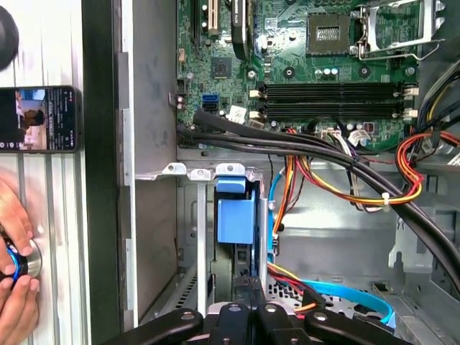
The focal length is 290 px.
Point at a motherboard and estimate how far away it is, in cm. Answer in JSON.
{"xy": [270, 65], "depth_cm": 29.9}
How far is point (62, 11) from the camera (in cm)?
34.2
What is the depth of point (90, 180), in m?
0.163
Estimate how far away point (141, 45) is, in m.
0.231
